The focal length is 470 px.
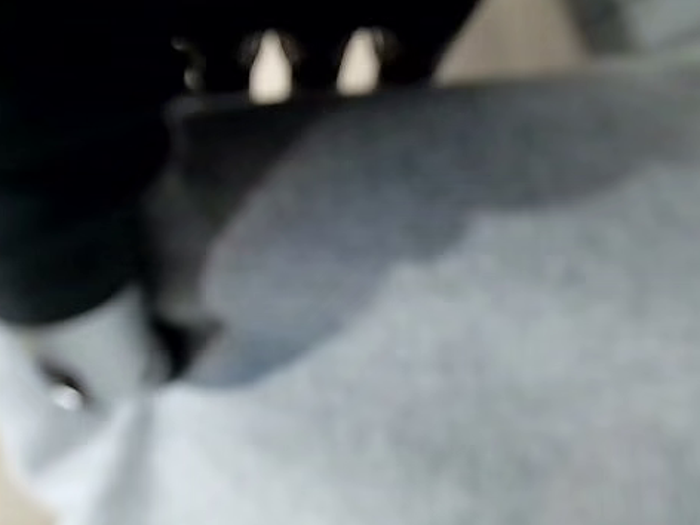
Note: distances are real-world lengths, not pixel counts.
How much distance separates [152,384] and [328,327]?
38mm

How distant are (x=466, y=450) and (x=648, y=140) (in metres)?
0.07

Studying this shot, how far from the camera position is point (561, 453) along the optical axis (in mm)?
105

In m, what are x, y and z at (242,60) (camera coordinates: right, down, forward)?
(-0.026, -0.050, 0.112)

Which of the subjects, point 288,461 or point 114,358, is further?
point 288,461

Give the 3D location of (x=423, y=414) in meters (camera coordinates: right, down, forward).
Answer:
(0.015, 0.032, 0.102)

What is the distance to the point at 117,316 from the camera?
7.3cm

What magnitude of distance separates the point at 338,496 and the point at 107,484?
1.97 inches

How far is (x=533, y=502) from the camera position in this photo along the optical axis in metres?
0.10

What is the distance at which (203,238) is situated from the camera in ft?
0.30

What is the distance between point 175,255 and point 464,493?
0.08 metres

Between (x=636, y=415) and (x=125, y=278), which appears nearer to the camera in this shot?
(x=125, y=278)

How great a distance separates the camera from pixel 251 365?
102mm

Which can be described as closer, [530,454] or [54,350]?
[54,350]

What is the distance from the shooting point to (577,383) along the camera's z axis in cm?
10.5

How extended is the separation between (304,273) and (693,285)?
7.6cm

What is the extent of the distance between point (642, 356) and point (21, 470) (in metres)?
0.13

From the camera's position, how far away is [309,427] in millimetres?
101

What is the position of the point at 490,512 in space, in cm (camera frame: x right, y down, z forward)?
(2.8, 5.1, 10.3)

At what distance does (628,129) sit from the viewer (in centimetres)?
10.7

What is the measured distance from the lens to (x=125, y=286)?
0.07 metres
